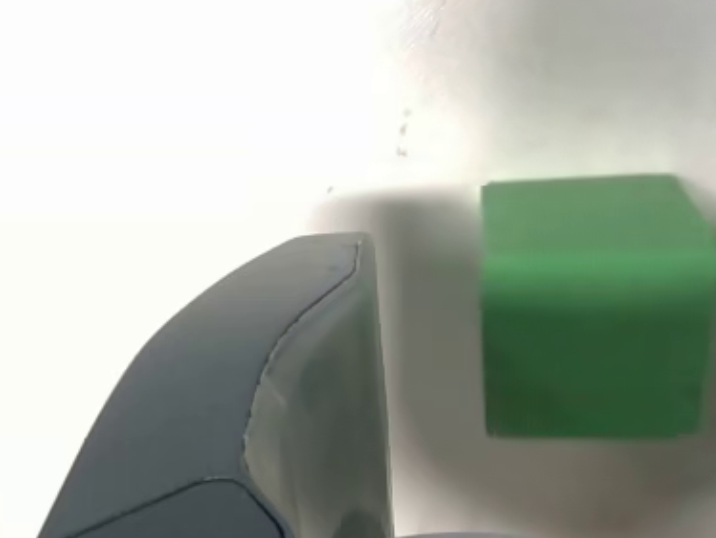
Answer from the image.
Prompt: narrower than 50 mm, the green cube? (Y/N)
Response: Y

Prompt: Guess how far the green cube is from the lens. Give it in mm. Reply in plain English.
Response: Roughly 127 mm.

